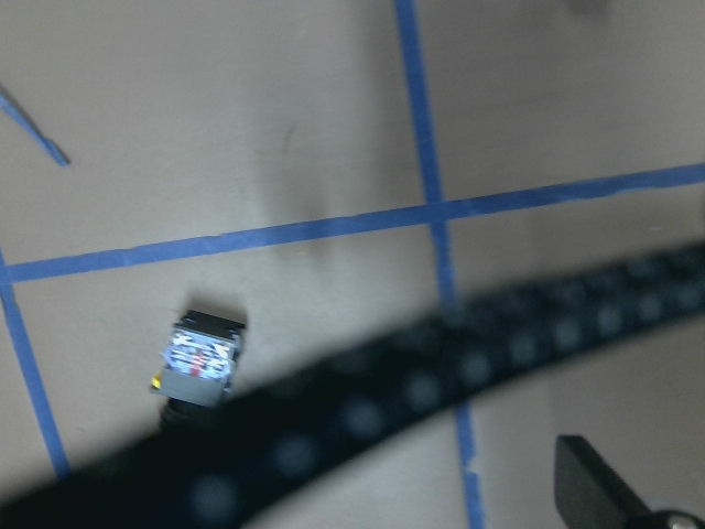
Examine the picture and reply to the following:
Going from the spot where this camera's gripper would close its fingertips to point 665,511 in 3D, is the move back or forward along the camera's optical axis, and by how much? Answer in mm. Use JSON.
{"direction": "back", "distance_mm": 55}

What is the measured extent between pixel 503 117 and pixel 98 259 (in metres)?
0.23

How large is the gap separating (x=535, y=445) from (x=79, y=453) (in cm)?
27.4

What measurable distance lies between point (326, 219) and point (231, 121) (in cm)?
7.1

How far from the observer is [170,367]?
0.26 m

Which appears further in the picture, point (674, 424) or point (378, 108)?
point (674, 424)

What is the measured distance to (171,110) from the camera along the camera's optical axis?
26.6cm

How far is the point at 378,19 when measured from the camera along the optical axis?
25.7 centimetres

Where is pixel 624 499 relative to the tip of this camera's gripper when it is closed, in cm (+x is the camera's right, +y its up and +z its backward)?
(4.6, 0.7, 5.0)

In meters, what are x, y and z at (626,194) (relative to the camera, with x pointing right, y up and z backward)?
(0.145, 0.039, -0.274)

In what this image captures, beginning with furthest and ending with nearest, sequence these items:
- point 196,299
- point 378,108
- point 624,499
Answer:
1. point 196,299
2. point 378,108
3. point 624,499

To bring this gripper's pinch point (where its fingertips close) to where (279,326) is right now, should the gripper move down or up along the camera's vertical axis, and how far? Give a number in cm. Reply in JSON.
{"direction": "up", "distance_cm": 2.3}

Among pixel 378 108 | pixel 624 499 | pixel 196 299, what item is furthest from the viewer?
pixel 196 299

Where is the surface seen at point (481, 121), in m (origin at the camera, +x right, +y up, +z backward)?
(0.066, 0.076, -0.267)

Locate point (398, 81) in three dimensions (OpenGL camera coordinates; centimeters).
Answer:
(2.2, 9.5, -26.3)

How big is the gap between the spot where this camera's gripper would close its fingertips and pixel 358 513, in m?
0.18

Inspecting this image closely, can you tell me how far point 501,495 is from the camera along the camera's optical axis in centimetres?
31.2

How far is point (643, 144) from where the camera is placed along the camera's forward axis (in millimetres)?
269

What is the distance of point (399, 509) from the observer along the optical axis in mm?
315

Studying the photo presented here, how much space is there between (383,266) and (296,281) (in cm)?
4.9

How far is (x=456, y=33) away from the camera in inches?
10.15

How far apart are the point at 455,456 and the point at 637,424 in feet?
0.36

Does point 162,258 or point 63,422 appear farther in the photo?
point 63,422

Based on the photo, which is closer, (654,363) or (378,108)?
(378,108)

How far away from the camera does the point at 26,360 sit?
0.968 ft

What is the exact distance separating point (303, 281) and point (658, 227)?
19.6 centimetres

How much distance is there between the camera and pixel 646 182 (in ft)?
0.89
